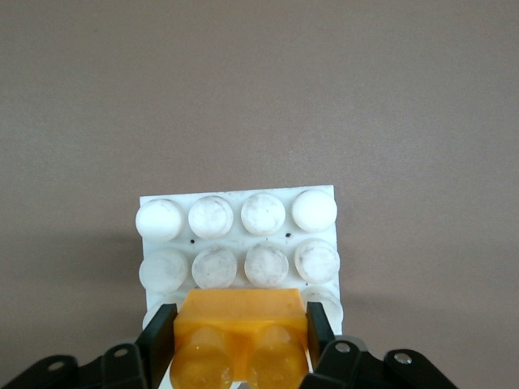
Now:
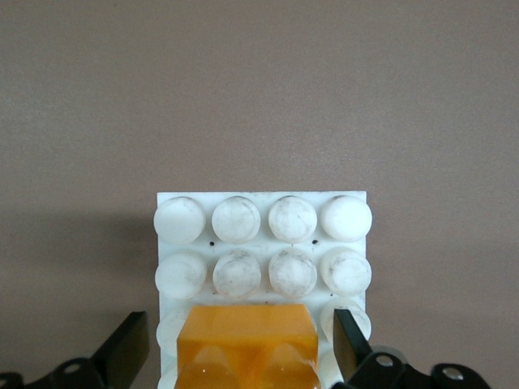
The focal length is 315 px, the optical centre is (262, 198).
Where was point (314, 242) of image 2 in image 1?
[287, 235]
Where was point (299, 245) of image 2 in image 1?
[272, 238]
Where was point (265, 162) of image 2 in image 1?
[238, 163]
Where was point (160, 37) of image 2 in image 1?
[137, 56]
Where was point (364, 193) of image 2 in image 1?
[331, 186]
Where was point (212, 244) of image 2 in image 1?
[192, 241]
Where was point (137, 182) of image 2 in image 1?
[122, 188]
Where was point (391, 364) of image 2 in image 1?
on the gripper
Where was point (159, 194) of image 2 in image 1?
[141, 198]
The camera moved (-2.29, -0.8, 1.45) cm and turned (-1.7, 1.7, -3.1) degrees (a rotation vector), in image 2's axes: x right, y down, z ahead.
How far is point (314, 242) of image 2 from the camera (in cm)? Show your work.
Match in image 1: (287, 235)
Lens distortion: small
With the camera's turn undone = (287, 235) rotated by (1.7, -1.7, 3.1) degrees = (276, 227)
Parallax in x = 276 - 314 = -38 px
Pixels from centre = 276 - 262 = 14 px
Depth = (focal length · move right - pixels from centre · move ahead) / parallax = (315 · (-2.29) - 14 · 1.45) / (-38) = (-721.35 - 20.3) / (-38) = -741.65 / (-38) = 19.5 cm
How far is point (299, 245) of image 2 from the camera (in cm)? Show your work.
Match in image 1: (272, 238)
Lens distortion: small
With the camera's turn undone = (272, 238) rotated by (1.7, -1.7, 3.1) degrees = (261, 229)
Parallax in x = 261 - 299 = -38 px
Pixels from centre = 261 - 262 = -1 px
Depth = (focal length · move right - pixels from centre · move ahead) / parallax = (315 · (-2.29) - (-1) · 1.45) / (-38) = (-721.35 - (-1.45)) / (-38) = -719.9 / (-38) = 18.9 cm
